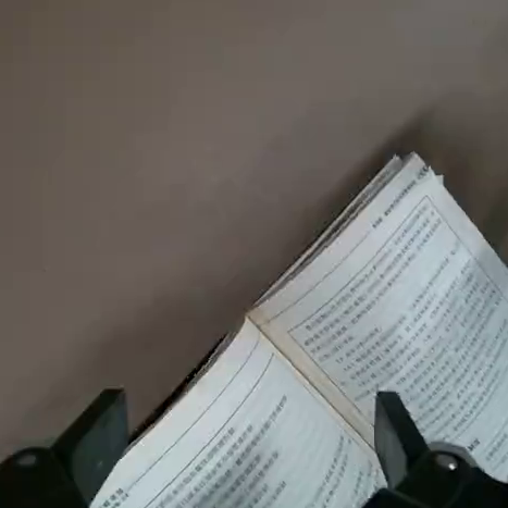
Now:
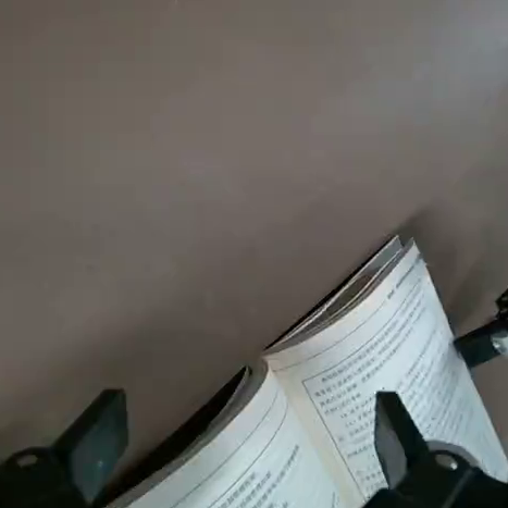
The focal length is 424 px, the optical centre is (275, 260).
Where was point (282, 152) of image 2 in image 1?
[232, 103]
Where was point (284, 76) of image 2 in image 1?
[220, 21]
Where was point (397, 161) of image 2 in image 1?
[380, 74]
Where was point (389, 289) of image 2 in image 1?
[376, 218]
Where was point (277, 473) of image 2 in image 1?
[261, 426]
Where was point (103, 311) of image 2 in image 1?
[71, 301]
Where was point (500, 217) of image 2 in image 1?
out of view
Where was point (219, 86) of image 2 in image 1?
[146, 54]
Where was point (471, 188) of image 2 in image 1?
[490, 79]
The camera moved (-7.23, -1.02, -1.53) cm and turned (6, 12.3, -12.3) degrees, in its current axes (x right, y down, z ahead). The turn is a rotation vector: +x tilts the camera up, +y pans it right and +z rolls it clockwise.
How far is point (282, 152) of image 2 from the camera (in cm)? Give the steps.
In image 1: (232, 103)
Lens distortion: small
With the camera's turn undone = (232, 103) rotated by (-6, -12.3, 12.3) degrees = (171, 132)
Disparity in x = 171 - 282 = -111 px
Pixels from centre = 171 - 275 = -104 px
Depth = (focal length * move right - pixels from centre * move ahead) / disparity = (424 * (-7.23) - (-104) * (-1.53)) / (-111) = (-3065.52 - 159.12) / (-111) = -3224.64 / (-111) = 29.1 cm
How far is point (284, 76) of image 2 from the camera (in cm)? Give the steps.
In image 1: (220, 21)
Lens distortion: small
With the camera's turn undone = (220, 21) rotated by (-6, -12.3, 12.3) degrees = (178, 53)
Disparity in x = 178 - 284 = -106 px
Pixels from centre = 178 - 275 = -97 px
Depth = (focal length * move right - pixels from centre * move ahead) / disparity = (424 * (-7.23) - (-97) * (-1.53)) / (-106) = (-3065.52 - 148.41) / (-106) = -3213.93 / (-106) = 30.3 cm
